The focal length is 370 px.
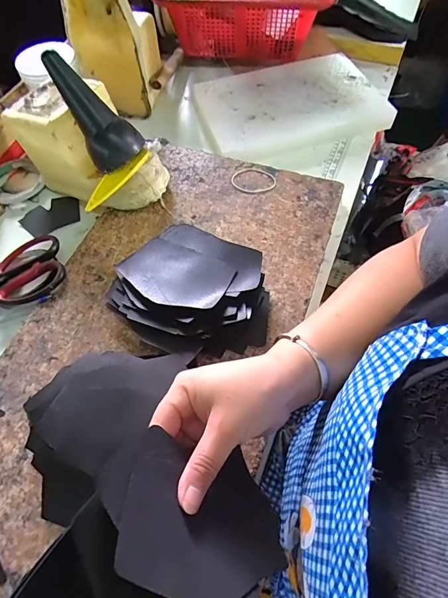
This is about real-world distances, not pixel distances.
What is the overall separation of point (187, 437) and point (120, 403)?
0.077m

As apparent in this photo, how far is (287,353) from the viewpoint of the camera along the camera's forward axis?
284mm

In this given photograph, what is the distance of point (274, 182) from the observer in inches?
20.59

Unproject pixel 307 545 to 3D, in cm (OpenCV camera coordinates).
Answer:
(4.8, 14.3, 21.5)

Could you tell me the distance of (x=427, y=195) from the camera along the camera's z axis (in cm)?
80.9

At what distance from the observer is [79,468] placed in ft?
1.014

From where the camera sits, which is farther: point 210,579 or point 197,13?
point 197,13

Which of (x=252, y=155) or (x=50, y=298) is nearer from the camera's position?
(x=50, y=298)

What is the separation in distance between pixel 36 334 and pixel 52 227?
186 mm

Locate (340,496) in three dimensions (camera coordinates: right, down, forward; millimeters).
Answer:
(61, 103, 195)

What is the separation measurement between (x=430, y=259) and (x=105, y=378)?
0.297m

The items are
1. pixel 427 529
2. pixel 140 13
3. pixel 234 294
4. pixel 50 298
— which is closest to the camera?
pixel 427 529

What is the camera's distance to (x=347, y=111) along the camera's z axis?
611 millimetres

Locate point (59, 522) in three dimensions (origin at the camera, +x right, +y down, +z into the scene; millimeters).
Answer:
(-143, 196, 325)

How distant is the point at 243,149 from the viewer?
1.871ft

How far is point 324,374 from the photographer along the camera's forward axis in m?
0.286

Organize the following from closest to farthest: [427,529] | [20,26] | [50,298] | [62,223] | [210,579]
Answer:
1. [427,529]
2. [210,579]
3. [50,298]
4. [62,223]
5. [20,26]

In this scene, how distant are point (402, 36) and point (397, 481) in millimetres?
824

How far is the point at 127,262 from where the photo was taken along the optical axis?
408mm

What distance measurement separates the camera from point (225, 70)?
28.06 inches

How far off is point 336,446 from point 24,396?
320mm

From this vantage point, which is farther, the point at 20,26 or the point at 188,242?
the point at 20,26

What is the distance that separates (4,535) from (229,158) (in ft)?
1.697
